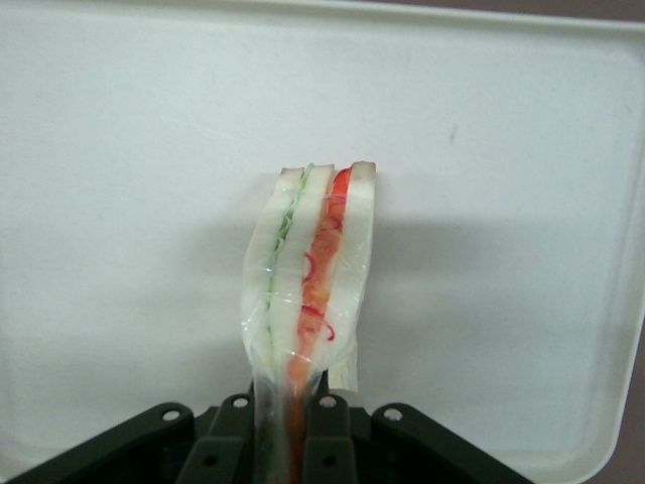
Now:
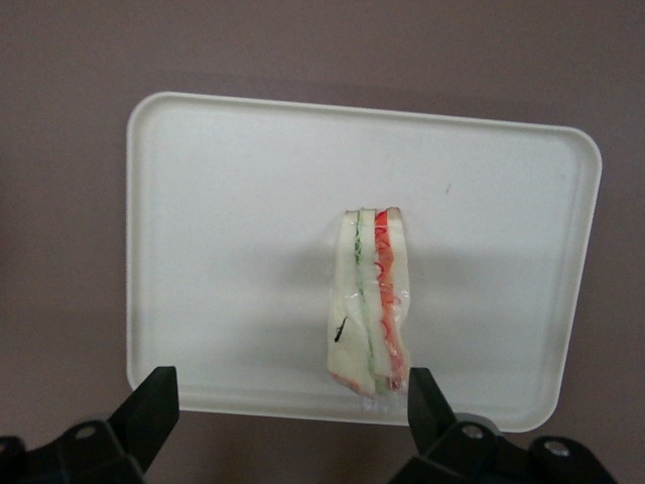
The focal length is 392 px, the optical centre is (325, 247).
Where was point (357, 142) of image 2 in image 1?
[307, 62]
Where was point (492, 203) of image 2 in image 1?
[520, 154]
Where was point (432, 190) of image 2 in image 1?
[429, 136]
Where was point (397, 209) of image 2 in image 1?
[371, 165]
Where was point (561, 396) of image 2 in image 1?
[619, 432]
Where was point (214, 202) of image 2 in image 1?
[84, 166]
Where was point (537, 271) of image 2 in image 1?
[587, 256]
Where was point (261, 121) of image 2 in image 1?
[149, 30]
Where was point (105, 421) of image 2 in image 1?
on the gripper
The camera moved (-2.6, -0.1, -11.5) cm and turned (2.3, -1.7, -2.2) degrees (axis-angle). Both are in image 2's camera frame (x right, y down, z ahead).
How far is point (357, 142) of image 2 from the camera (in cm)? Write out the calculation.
Same point in image 1: (307, 62)
Lens distortion: small
Corrected for the turn = (307, 62) rotated by (-2.3, 1.7, 2.2) degrees = (326, 81)
Disparity in y = 81 - 142 = -61 px
Pixels from centre = 81 - 247 = -166 px
Depth = (focal length * move down - pixels from centre * move ahead) / disparity = (392 * (-0.1) - (-166) * (-11.5)) / (-61) = (-39.2 - 1909) / (-61) = -1948.2 / (-61) = 31.9 cm
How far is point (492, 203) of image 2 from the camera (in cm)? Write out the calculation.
Same point in image 1: (520, 154)
Lens distortion: small
Corrected for the turn = (520, 154) rotated by (-2.3, 1.7, 2.2) degrees = (536, 177)
Disparity in x = 536 - 492 = 44 px
Pixels from centre = 536 - 325 = 211 px
Depth = (focal length * move right - pixels from centre * move ahead) / disparity = (392 * (-2.6) - 211 * (-11.5)) / 44 = (-1019.2 - (-2426.5)) / 44 = 1407.3 / 44 = 32.0 cm
